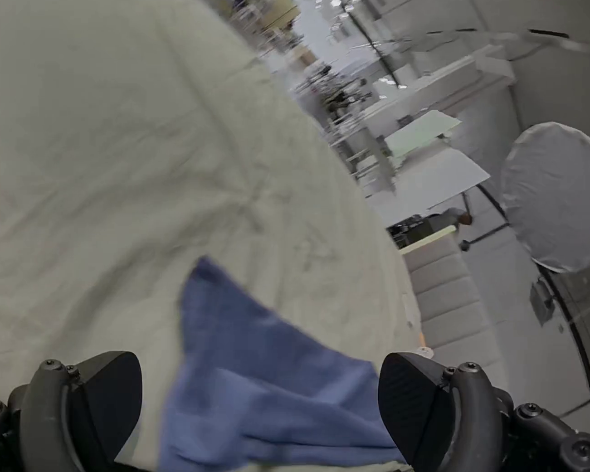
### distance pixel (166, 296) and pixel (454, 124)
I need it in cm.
Best guess: 459.5 cm.

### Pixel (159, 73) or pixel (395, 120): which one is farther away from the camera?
Pixel (395, 120), by depth.

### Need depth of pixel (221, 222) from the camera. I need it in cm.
Pixel (221, 222) sits about 24.9 cm away.

